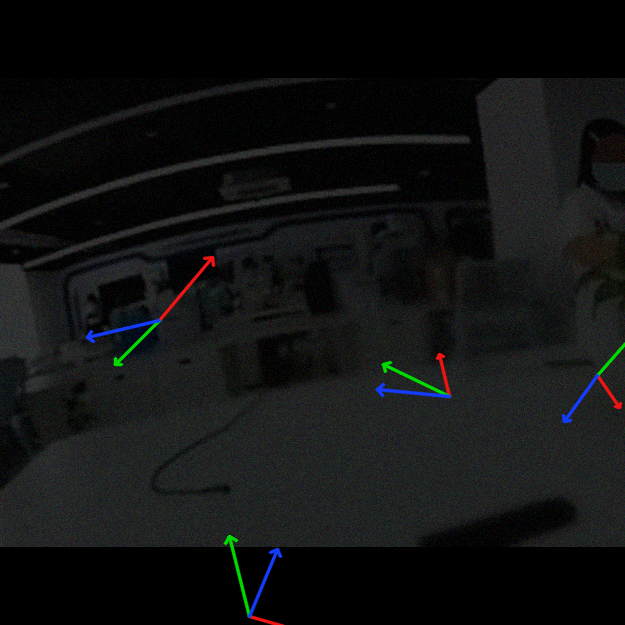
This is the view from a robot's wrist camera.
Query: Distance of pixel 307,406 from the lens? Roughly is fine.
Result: Its depth is about 3 feet.
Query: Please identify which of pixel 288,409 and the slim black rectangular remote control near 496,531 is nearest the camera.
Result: the slim black rectangular remote control near 496,531
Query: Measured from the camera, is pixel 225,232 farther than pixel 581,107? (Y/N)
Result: Y
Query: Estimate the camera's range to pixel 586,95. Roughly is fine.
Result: Roughly 9 feet.
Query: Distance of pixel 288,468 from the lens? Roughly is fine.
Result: Estimated at 2 feet.
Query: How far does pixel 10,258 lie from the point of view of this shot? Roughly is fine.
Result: 18 feet, roughly.
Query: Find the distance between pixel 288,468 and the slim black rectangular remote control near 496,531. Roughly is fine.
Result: approx 1 foot
